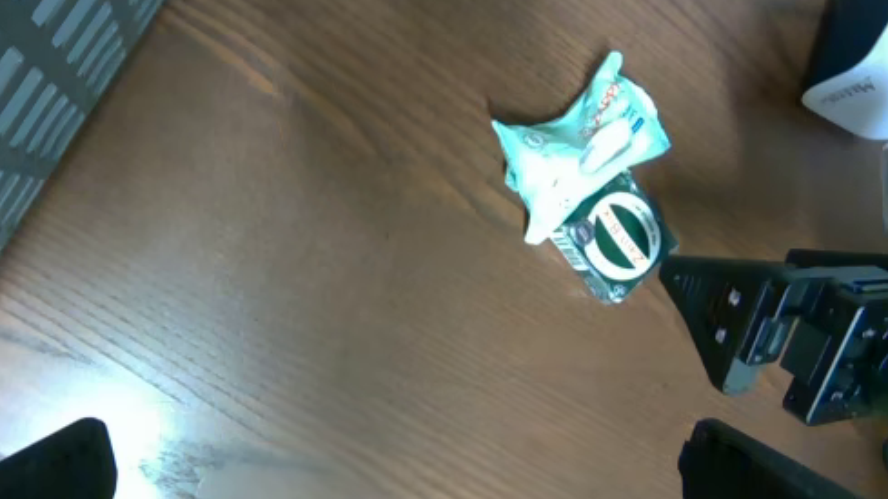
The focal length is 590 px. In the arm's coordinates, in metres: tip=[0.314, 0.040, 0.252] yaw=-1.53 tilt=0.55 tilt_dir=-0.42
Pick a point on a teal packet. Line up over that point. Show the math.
Teal packet: at (567, 153)
Going straight down, the gripper lands at: (273, 316)
Offset right in the picture ≈ 0.166 m
Offset up in the picture ≈ 0.098 m
Picture right, in the arm's axes = (cos(yaw), sin(yaw)) = (cos(-1.53), sin(-1.53)) = (0.041, -0.999)
Picture up, in the arm's axes = (-sin(yaw), cos(yaw)) = (0.999, 0.041)
Move = offset right * picture right + offset up * picture up = 0.166 * (0.041, -0.999) + 0.098 * (0.999, 0.041) = (0.105, -0.162) m
New position = tip + move = (0.314, 0.040) + (0.105, -0.162) = (0.419, -0.122) m
Length of the move = sqrt(0.105^2 + (-0.162)^2) = 0.193 m
Lined up already (within 0.02 m)? 0.193 >= 0.02, so no
